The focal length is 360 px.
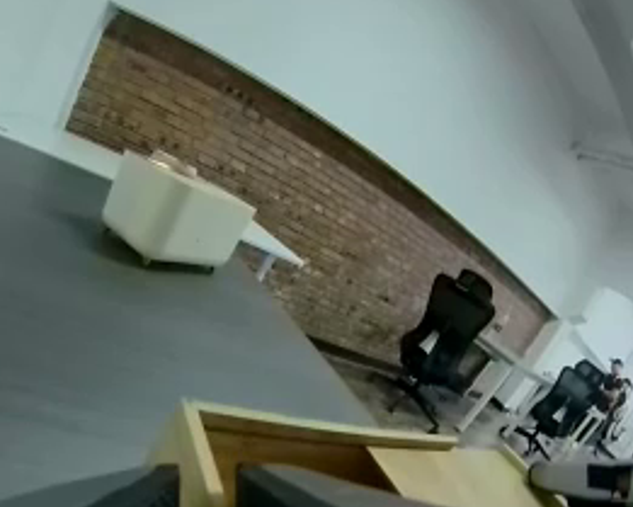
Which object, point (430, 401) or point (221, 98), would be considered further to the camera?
point (430, 401)

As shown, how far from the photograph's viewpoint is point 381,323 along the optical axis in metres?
2.909

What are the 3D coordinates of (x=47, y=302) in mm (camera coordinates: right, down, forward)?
(-218, 37, 243)

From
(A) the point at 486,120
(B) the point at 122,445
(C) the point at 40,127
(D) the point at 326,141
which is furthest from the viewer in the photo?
(A) the point at 486,120

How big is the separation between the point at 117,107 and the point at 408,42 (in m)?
1.661

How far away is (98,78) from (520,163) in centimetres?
296.4

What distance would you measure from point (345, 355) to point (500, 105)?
2.151 metres

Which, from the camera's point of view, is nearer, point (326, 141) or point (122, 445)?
point (122, 445)

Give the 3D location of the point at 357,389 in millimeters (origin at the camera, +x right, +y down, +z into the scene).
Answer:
(306, 910, 2438)

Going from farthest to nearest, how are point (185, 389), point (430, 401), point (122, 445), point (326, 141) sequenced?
point (430, 401) → point (326, 141) → point (185, 389) → point (122, 445)

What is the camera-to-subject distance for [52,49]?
3.793ft

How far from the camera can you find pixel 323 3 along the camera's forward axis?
1.768 metres

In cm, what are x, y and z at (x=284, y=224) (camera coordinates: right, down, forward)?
(-18.5, -17.8, 222.5)

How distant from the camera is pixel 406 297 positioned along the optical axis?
293.5 cm

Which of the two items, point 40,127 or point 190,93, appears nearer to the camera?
point 40,127

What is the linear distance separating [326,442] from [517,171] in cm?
325.2

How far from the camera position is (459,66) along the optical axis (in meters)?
2.300

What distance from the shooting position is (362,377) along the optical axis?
105.83 inches

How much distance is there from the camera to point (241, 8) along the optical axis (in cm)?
158.8

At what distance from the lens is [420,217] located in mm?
2727

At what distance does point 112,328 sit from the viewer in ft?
0.889

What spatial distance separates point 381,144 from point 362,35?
62.2 centimetres

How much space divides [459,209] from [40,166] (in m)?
2.640
